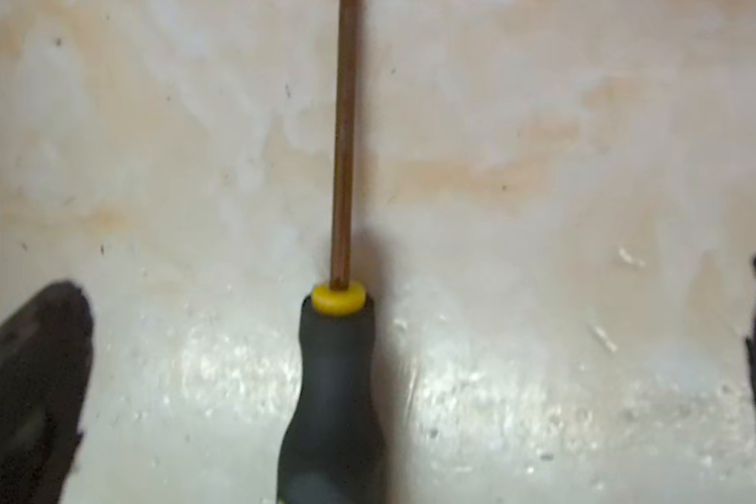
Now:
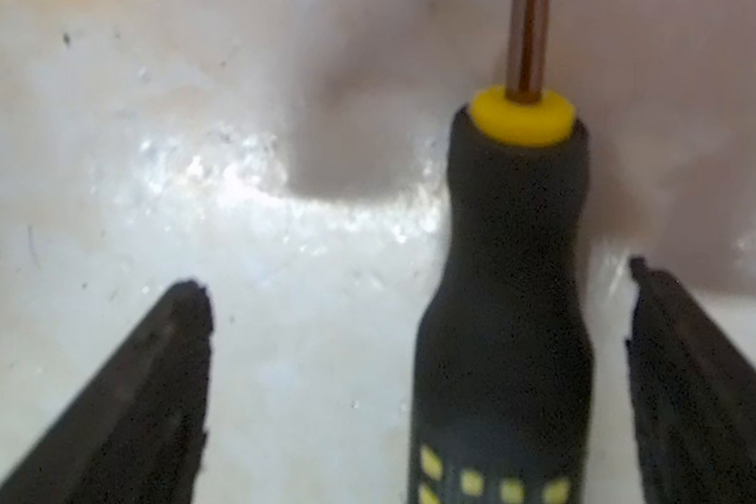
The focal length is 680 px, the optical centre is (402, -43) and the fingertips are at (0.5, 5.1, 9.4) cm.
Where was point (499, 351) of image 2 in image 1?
[321, 436]
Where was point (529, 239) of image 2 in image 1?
[340, 370]
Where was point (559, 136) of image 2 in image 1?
[357, 308]
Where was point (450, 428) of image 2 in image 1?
[291, 486]
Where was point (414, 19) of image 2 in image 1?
[291, 240]
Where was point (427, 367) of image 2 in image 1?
[284, 451]
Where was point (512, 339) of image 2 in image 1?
[328, 428]
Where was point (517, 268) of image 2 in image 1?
[333, 386]
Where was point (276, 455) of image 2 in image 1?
out of view
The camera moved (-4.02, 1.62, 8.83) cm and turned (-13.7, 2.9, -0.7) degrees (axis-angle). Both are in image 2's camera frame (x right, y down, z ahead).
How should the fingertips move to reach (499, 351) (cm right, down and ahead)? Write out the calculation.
Same point in image 1: (321, 436)
Lens distortion: small
Corrected for the turn = (321, 436) rotated by (13.7, -2.9, 0.7) degrees = (294, 226)
Shift in x = 294 − 499 = -205 px
Pixels from centre = 294 − 402 = -108 px
Depth = (focal length × move right − pixels from centre × move ahead) ÷ shift = (680 × (-4.02) − (-108) × 8.83) ÷ (-205) = (-2733.6 − (-953.64)) ÷ (-205) = -1779.96 ÷ (-205) = 8.7 cm
Right of the camera ≈ 1.2 cm
Down from the camera ≈ 4.7 cm
Offset = (right, down, depth) − fingertips = (1.2, 4.7, 8.7) − (0.5, 5.1, 9.4) = (0.7, -0.4, -0.7) cm
Between the fingers? yes
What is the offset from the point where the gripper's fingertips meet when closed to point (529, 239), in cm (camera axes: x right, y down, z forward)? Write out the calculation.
Same point in image 1: (340, 370)
Lens distortion: small
Corrected for the turn = (340, 370) rotated by (13.7, -2.9, 0.7) degrees = (310, 173)
Shift in x = 310 − 529 = -219 px
Pixels from centre = 310 − 402 = -92 px
Depth = (focal length × move right − pixels from centre × move ahead) ÷ shift = (680 × (-4.02) − (-92) × 8.83) ÷ (-219) = (-2733.6 − (-812.36)) ÷ (-219) = -1921.24 ÷ (-219) = 8.8 cm
Right of the camera ≈ 1.6 cm
Down from the camera ≈ 3.4 cm
Offset = (right, down, depth) − fingertips = (1.6, 3.4, 8.8) − (0.5, 5.1, 9.4) = (1.1, -1.7, -0.6) cm
Between the fingers? no
